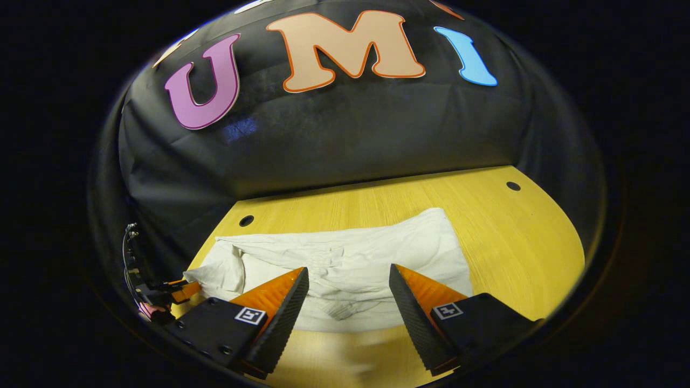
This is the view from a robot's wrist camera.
Query: Which of the spot at (377, 263) and the black cloth wall at (350, 139) is at the front, depth-wise?
Result: The spot at (377, 263)
Query: Depth comparison between the spot at (291, 94) and the spot at (206, 240): which is farther?
Result: The spot at (206, 240)
Query: Guess how far the spot at (303, 163) is from the lens. Give it in mm.
Result: 462 millimetres
Query: Work out how far the black cloth wall at (350, 139) is from the spot at (206, 240). Give it in mm.
Result: 555 millimetres
Query: For this image, determine the depth of the spot at (477, 131). Give it in mm.
Result: 366 millimetres
Query: Guess how far the spot at (429, 190) is from the lens. Give it in mm.
Result: 448 millimetres
Query: Length of the straight line joining the spot at (429, 190) and the spot at (477, 131), in mm?
Result: 266 millimetres
Query: How far does the spot at (298, 217) lie from the point of view of this shot, in mm?
Result: 446 millimetres
